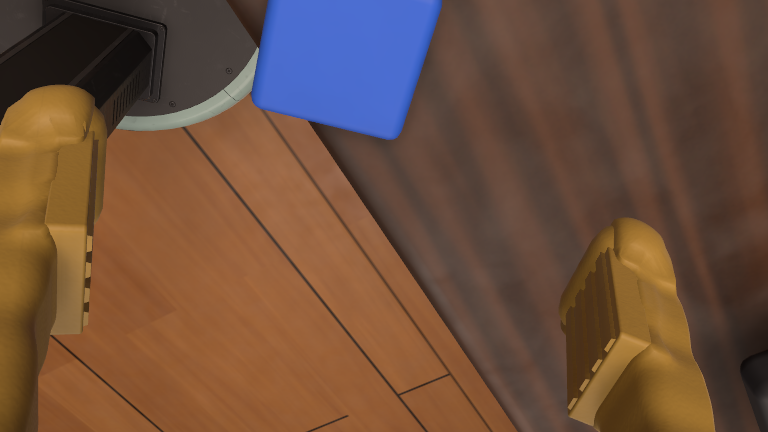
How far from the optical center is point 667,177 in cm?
27.5

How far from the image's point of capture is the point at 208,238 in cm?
117.1

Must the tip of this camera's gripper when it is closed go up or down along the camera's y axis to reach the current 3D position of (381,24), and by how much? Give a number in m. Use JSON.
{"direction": "up", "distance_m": 0.067}

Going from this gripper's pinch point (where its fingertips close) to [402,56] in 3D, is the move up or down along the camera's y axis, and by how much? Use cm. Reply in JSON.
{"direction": "up", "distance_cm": 5.7}

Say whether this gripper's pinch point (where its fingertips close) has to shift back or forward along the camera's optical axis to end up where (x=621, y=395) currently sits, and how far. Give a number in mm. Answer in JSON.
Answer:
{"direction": "back", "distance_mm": 28}

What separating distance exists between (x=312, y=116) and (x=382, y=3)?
50 millimetres

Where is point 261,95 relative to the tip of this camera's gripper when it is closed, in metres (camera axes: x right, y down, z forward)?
(-0.040, -0.044, 0.101)

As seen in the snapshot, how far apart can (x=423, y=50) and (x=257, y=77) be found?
0.204 ft

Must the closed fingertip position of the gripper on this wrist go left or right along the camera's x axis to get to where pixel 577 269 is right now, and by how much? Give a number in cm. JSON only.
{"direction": "right", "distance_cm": 4.9}

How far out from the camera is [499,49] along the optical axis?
0.242 metres

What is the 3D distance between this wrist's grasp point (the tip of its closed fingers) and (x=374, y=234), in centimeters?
104.4

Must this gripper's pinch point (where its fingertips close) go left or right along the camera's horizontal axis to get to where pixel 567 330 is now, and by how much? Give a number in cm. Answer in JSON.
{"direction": "right", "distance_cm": 4.5}

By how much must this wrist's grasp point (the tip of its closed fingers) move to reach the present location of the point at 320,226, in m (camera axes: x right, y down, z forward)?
(-0.111, 0.020, 1.030)

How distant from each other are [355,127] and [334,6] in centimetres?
4.6

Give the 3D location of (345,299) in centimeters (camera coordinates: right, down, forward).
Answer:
(-7.7, 16.6, 126.0)

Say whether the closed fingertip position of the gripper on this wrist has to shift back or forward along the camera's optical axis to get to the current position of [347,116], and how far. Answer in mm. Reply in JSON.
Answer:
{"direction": "forward", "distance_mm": 106}

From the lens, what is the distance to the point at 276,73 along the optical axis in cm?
23.2

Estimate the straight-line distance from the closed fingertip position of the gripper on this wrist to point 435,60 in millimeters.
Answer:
126

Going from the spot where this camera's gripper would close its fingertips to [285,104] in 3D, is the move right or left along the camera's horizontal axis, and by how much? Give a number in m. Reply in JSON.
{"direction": "left", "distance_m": 0.031}

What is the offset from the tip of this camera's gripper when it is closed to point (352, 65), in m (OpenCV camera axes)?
(-0.006, -0.054, 0.096)
